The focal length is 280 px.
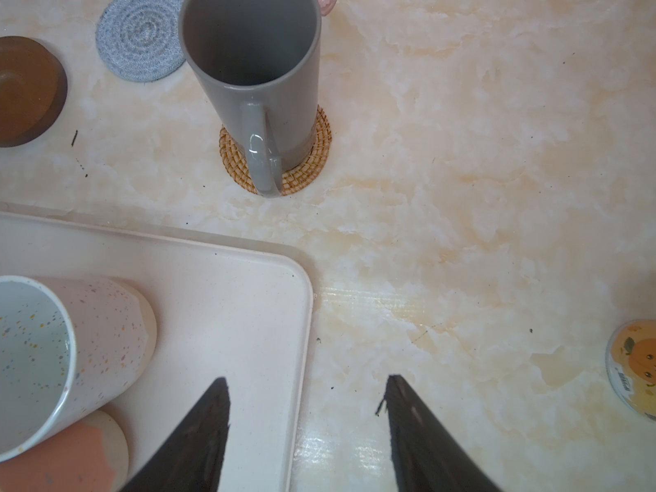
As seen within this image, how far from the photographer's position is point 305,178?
0.256 meters

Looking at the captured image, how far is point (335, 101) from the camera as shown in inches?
10.76

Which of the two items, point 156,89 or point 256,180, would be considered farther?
point 156,89

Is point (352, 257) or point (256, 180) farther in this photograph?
point (352, 257)

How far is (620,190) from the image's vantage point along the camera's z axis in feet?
0.913

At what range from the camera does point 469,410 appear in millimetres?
244

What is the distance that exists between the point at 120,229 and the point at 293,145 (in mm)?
171

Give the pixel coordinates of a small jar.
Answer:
(655, 377)

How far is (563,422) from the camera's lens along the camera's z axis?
0.812ft

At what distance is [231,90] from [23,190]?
0.263 m

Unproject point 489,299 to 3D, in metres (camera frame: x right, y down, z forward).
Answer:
(0.139, 0.043, 0.257)

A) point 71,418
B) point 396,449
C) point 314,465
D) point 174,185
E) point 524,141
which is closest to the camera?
point 396,449

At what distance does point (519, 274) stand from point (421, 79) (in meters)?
0.198

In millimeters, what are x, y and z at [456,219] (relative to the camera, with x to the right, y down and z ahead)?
(117, -23, 265)

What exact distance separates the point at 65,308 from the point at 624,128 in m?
0.474

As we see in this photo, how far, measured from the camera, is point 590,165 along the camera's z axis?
0.280m

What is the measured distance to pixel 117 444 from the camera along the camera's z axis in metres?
0.201

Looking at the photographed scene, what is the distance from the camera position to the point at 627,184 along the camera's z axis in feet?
0.917
